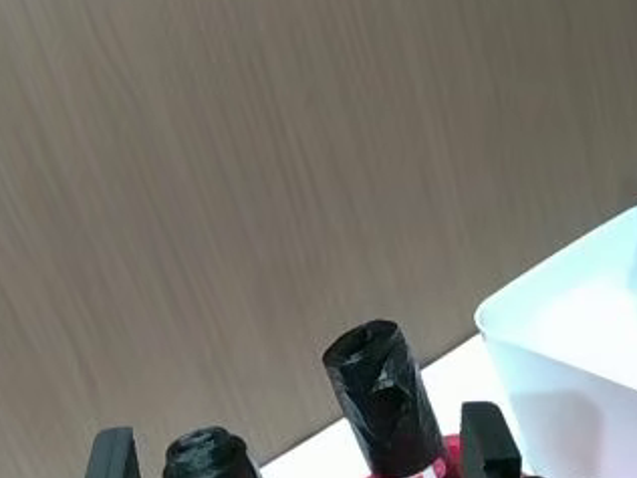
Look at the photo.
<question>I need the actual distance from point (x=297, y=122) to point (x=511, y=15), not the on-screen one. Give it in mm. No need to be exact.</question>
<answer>Approximately 221 mm.</answer>
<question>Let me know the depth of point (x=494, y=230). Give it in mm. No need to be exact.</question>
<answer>Roughly 701 mm from the viewpoint.</answer>
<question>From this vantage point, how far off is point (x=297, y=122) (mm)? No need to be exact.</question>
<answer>The camera is 586 mm from point (x=297, y=122).</answer>
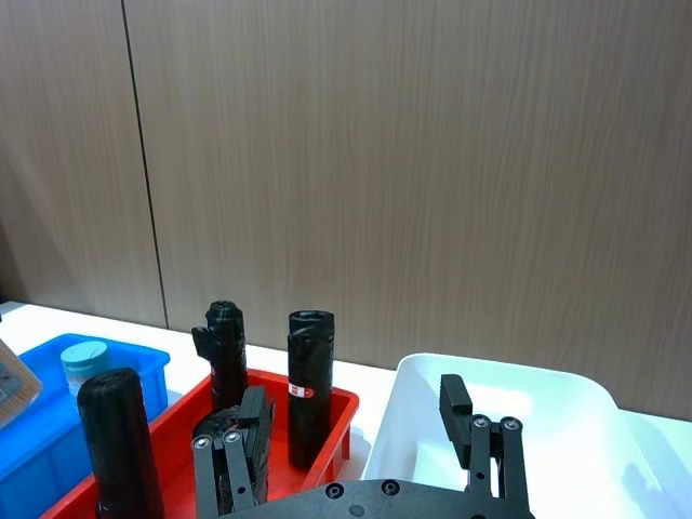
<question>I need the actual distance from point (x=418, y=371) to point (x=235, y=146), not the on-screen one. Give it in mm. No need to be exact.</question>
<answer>Approximately 398 mm.</answer>
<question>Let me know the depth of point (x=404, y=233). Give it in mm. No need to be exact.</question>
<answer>Roughly 570 mm from the viewpoint.</answer>
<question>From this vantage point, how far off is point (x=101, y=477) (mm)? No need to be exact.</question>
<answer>The camera is 315 mm from point (x=101, y=477).</answer>
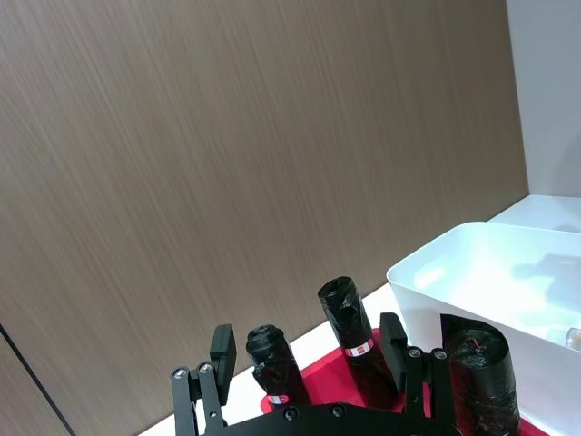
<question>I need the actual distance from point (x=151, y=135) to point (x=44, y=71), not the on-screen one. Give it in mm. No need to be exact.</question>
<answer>Approximately 137 mm.</answer>
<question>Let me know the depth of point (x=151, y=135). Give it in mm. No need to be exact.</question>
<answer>Roughly 480 mm from the viewpoint.</answer>
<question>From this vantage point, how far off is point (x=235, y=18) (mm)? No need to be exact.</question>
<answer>The camera is 508 mm from point (x=235, y=18).</answer>
